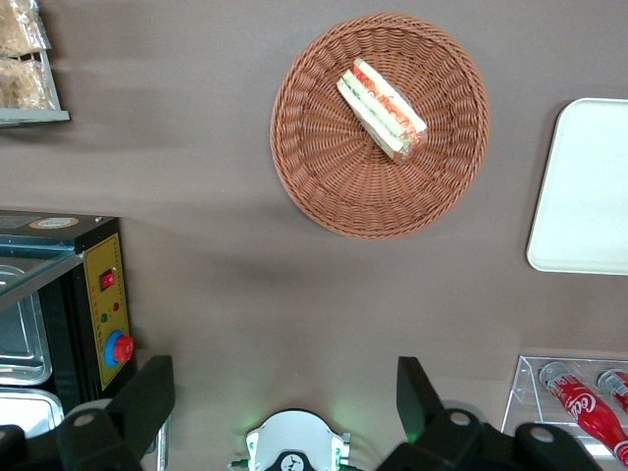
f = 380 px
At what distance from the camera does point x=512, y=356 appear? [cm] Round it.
roughly 68 cm

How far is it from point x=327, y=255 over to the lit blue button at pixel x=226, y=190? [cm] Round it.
No lit blue button in view, so I can't say.

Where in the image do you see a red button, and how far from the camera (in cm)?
x=107, y=281, 58 cm

